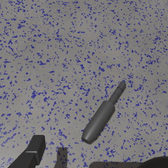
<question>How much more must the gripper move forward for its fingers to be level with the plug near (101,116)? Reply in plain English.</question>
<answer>Approx. 0.062m.</answer>
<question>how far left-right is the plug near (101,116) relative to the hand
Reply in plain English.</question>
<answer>Roughly 0.009m to the left for the plug near (101,116).</answer>
